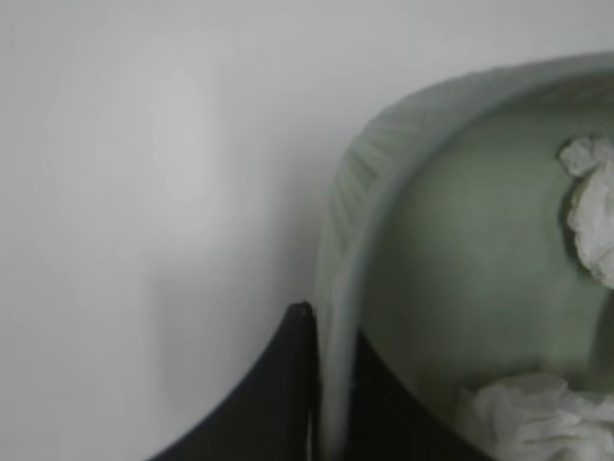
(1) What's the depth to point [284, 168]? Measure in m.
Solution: 0.19 m
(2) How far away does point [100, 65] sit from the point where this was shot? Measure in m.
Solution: 0.18 m
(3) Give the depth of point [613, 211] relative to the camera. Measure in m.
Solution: 0.17 m
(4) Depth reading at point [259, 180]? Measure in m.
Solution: 0.19 m
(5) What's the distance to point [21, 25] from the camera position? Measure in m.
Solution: 0.18 m
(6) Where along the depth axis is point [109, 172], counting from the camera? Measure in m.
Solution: 0.19 m
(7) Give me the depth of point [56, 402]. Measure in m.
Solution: 0.19 m
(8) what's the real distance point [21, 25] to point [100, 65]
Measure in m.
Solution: 0.03 m
